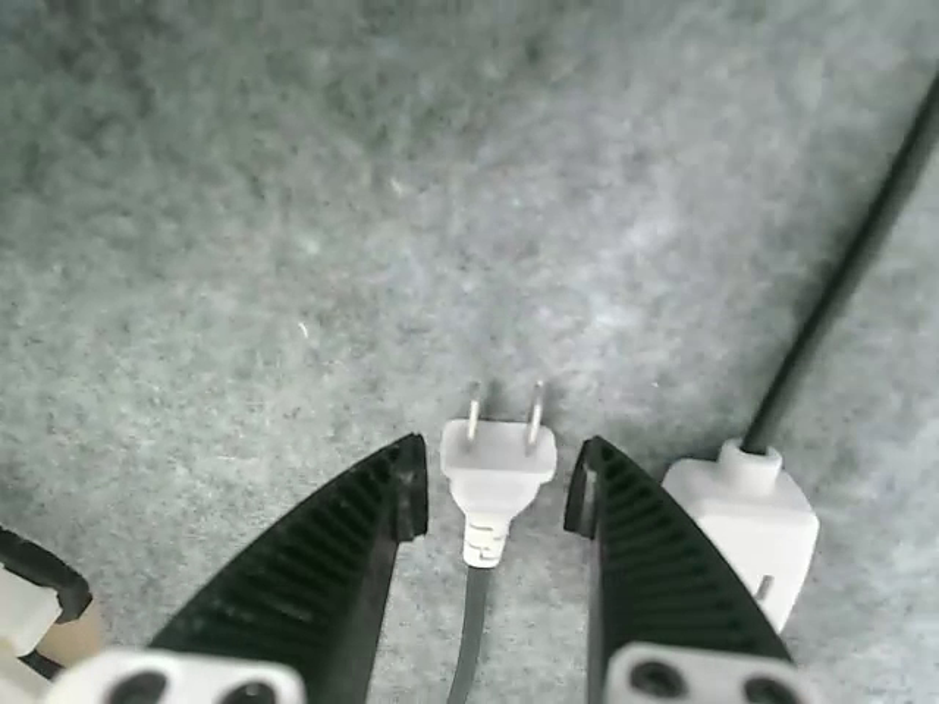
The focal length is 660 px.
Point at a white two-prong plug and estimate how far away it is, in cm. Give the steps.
Pixel: (496, 462)
Edge pixels: (451, 483), (557, 461)
Size in the image = √((557 − 451)² + (483 − 461)²) = 108 px
Physical size ≈ 2.3 cm
Distance = focal length × physical size ÷ size in the image = 660 × 2.3 ÷ 108 = 14.1 cm
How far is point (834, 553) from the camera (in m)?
0.156
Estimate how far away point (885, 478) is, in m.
0.144
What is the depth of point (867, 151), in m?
0.111
